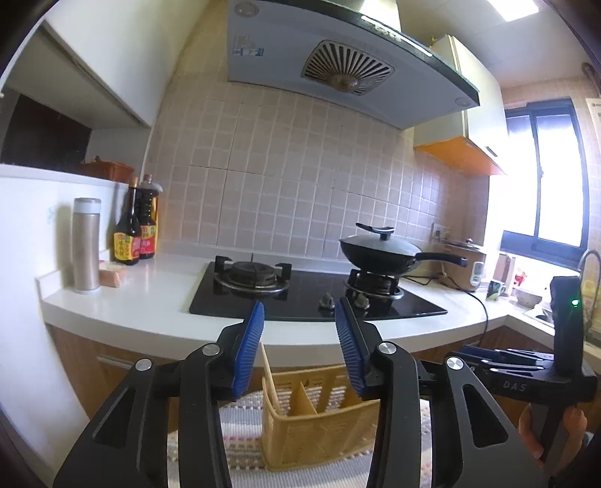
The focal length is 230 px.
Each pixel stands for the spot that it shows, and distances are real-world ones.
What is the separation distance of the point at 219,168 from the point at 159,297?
1.927 feet

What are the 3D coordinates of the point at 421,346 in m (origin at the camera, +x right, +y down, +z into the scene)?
(0.292, 0.236, 0.467)

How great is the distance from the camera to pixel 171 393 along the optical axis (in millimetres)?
62

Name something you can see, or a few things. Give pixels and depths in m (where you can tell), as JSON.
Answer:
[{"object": "basket", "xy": [323, 424], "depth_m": 0.190}, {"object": "stove", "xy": [319, 297]}]

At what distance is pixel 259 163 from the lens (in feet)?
2.865

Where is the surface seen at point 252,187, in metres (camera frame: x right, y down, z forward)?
(-0.191, -0.244, 0.885)

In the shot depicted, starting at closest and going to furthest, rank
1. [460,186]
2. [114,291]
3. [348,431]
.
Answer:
[348,431] < [114,291] < [460,186]

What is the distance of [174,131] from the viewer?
2.464 ft

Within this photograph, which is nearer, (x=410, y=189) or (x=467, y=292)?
(x=467, y=292)

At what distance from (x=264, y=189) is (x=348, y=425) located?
33.36 inches

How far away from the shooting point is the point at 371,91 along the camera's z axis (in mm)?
781

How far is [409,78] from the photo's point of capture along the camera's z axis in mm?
591

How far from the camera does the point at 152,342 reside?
0.304 m

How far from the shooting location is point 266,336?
1.250 feet

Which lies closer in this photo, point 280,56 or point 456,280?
point 280,56

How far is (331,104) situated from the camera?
0.897 m

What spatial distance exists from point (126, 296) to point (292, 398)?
0.399 meters

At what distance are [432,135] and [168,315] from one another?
4.104 feet
